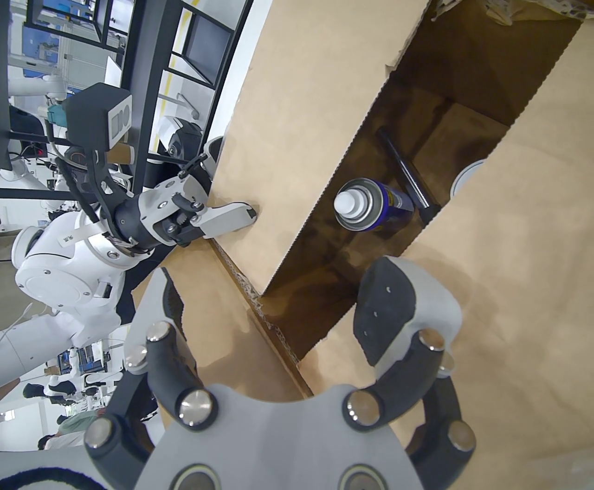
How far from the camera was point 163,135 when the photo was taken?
153.3 cm

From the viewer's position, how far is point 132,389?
2.80 inches

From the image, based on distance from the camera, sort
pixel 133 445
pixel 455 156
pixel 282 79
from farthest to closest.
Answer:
pixel 455 156
pixel 282 79
pixel 133 445

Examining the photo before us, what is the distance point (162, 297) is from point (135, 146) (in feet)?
2.538

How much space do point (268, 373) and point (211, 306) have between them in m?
0.080

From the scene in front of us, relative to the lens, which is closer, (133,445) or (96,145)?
(133,445)

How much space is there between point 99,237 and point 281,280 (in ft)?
0.605

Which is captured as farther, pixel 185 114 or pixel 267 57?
pixel 185 114

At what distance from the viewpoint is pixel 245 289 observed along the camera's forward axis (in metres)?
0.208

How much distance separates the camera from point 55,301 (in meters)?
0.240

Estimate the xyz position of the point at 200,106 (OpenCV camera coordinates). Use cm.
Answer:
(-72.3, -114.2, 176.8)

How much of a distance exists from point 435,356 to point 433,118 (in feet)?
0.792

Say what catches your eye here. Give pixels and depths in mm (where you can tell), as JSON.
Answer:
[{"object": "black rod", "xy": [403, 171]}, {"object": "blue spray can", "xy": [366, 206], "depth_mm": 164}]

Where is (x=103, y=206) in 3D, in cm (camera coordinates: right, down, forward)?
(-18.1, -4.0, 21.3)

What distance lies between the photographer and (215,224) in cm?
19.4

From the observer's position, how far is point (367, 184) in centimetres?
16.8

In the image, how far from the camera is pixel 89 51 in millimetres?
2593

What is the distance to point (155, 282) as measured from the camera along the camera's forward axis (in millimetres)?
101
